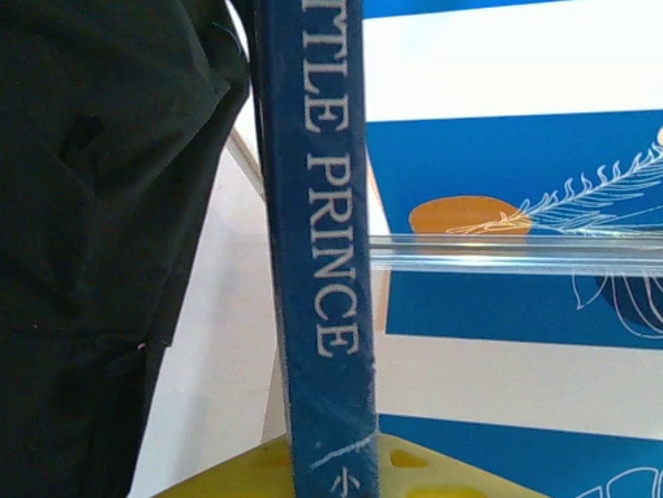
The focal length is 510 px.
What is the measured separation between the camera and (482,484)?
0.070m

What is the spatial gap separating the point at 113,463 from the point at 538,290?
23.47 inches

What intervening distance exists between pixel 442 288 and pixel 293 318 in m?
0.704

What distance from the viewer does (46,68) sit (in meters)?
0.214

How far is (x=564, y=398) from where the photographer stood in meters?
0.640

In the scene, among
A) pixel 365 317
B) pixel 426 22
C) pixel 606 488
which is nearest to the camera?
pixel 365 317

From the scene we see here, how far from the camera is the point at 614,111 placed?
0.463 m

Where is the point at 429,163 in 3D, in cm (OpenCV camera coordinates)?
(10.8, -9.4, 57.0)

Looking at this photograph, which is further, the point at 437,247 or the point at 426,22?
the point at 437,247

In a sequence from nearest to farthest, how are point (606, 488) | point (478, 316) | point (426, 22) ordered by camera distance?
point (426, 22) < point (606, 488) < point (478, 316)

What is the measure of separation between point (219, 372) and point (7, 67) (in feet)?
1.195

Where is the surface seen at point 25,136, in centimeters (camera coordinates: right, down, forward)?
(-12.4, -4.6, 20.9)

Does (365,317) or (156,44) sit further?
(156,44)

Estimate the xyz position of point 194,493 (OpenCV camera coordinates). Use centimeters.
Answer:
(-1.9, 3.4, 6.9)

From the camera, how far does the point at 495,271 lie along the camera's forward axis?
0.725 m

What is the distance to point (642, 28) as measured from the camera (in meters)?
0.381

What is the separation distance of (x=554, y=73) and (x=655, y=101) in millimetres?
99

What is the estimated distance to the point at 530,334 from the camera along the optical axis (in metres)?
0.681

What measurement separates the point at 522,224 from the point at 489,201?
0.077 metres

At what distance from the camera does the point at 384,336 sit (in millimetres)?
725

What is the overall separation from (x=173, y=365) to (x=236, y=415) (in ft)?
0.483

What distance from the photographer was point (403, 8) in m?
0.390

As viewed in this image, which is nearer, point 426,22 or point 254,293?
point 426,22
